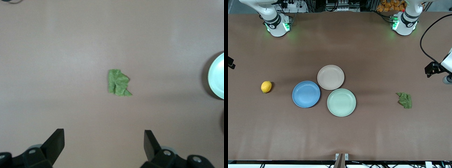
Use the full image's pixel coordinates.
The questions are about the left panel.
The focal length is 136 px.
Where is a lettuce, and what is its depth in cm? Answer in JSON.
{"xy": [119, 83], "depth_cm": 56.2}
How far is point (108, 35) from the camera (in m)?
0.56
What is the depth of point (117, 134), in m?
0.61
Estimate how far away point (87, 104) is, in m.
0.61
